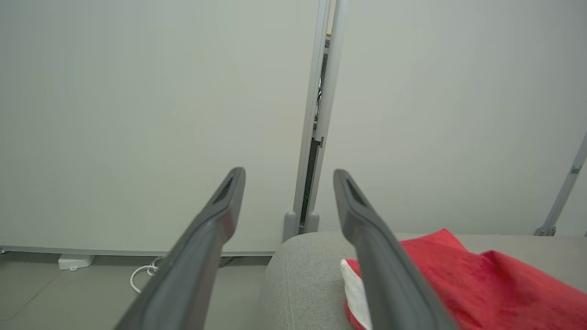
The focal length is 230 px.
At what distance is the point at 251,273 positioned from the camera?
31.49 inches

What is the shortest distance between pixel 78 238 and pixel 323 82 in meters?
0.902

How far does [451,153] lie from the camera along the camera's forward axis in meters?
0.756

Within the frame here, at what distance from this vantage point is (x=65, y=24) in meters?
0.505

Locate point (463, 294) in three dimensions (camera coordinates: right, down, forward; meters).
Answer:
(0.155, 0.117, 0.193)

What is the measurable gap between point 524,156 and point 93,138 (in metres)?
1.426

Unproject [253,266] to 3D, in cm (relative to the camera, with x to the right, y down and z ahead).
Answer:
(-13.8, 38.0, 83.0)

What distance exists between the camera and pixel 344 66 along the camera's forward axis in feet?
2.055

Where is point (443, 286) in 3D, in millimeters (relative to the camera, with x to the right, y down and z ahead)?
(143, 114, 203)

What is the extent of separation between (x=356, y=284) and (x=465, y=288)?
0.385 ft

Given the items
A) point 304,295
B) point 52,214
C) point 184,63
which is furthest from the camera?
point 52,214

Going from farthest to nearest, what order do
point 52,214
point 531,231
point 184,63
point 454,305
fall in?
point 531,231 → point 52,214 → point 184,63 → point 454,305

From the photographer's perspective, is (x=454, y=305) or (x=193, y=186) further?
(x=193, y=186)

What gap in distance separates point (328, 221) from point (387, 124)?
0.380 m

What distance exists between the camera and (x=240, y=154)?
67.2 cm

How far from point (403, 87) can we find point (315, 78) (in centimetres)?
26.8

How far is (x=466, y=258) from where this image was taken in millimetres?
214

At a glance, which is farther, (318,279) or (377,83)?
(377,83)

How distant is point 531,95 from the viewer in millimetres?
711

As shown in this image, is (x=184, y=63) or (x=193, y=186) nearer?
(x=184, y=63)

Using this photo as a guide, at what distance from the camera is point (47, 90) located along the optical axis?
544 mm

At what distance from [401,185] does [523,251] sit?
0.363m

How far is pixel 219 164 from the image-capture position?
674mm
